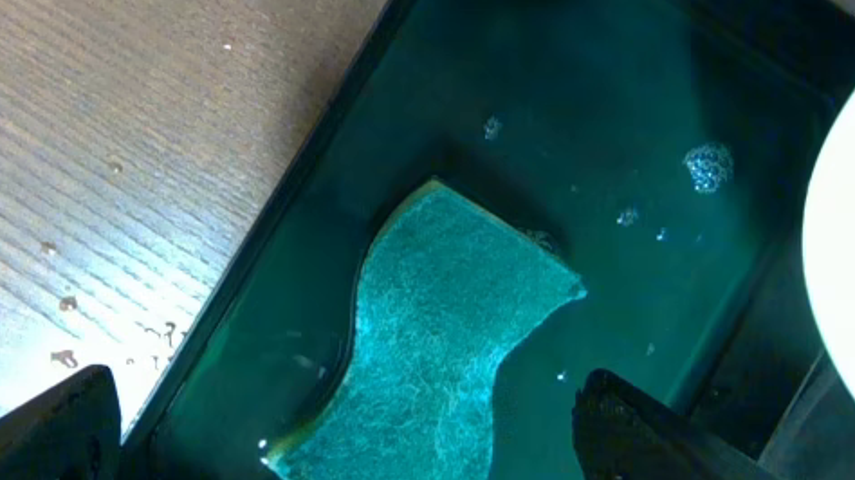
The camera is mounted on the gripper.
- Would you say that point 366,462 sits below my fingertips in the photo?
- Yes.
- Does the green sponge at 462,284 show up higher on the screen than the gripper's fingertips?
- Yes.
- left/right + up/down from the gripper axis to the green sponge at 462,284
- Move the gripper 3.9 centimetres right and 4.3 centimetres down.
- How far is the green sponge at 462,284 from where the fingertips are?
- About 11.1 centimetres straight-line.
